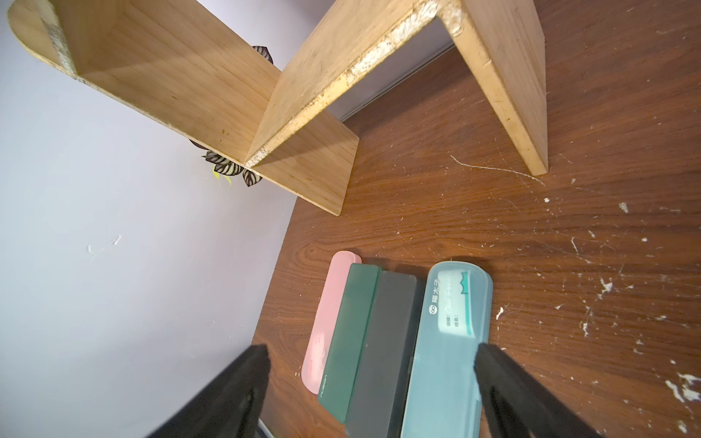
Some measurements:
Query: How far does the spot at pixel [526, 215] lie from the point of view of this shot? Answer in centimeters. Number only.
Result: 27.0
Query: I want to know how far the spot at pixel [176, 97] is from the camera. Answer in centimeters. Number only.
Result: 37.1
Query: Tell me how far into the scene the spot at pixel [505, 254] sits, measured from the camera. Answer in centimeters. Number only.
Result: 27.4
